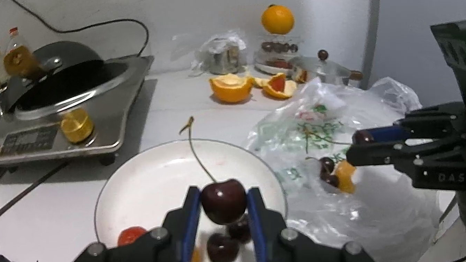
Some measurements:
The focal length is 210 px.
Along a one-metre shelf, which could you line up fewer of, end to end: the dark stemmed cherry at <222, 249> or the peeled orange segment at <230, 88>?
the peeled orange segment

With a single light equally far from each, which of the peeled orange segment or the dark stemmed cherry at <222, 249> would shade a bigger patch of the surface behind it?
the peeled orange segment

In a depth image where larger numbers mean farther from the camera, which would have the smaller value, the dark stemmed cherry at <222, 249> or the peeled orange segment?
the dark stemmed cherry

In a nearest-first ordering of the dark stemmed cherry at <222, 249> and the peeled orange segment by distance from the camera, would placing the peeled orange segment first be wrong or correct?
wrong

